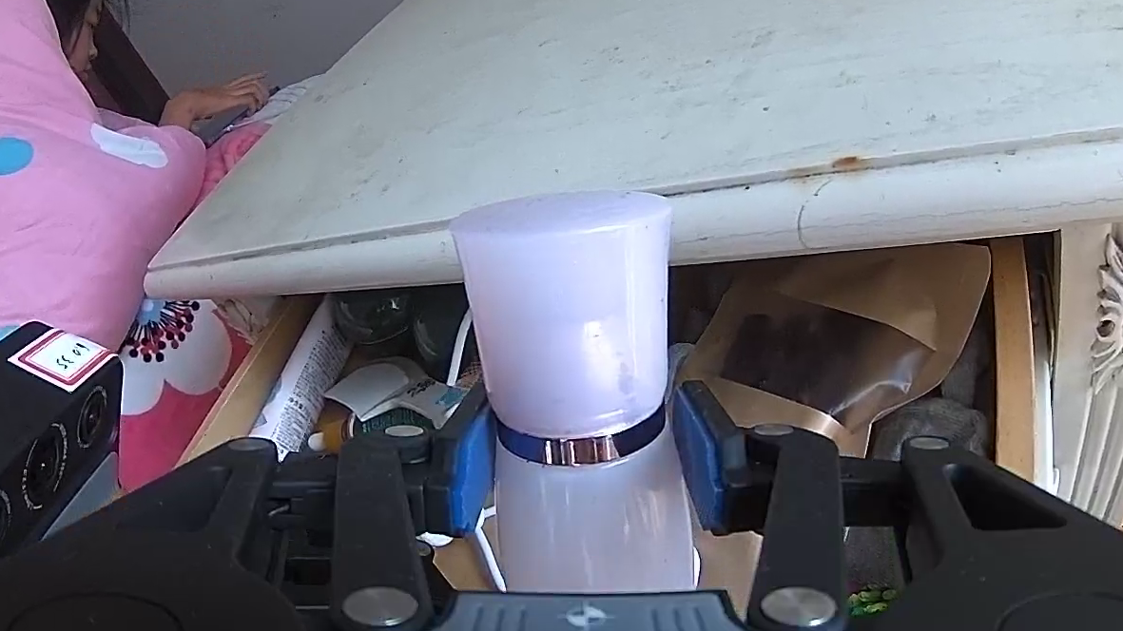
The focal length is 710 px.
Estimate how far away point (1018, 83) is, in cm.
17.3
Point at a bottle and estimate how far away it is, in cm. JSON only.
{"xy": [564, 276], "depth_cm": 11.0}
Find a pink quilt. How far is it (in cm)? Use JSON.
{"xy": [4, 207], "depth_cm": 52.0}
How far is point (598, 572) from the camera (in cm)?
11.7
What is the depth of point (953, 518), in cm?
6.7
